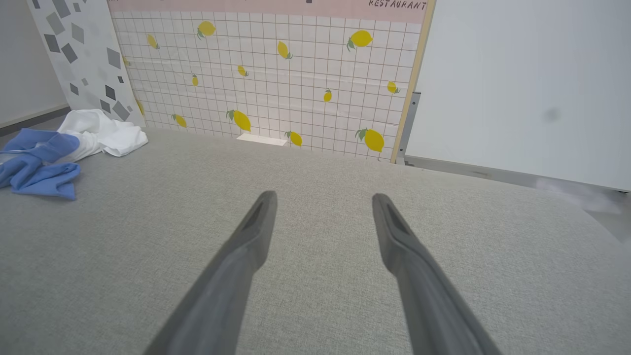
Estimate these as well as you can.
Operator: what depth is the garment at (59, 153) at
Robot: Roughly 38.0 cm from the viewpoint.
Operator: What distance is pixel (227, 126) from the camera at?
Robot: I'd say 113.0 cm.
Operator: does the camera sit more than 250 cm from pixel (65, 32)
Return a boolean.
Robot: False
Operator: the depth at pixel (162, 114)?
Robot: About 118.4 cm from the camera.
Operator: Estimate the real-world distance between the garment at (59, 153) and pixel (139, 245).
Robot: I get 25.7 cm.
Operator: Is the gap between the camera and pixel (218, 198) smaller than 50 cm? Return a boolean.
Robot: True
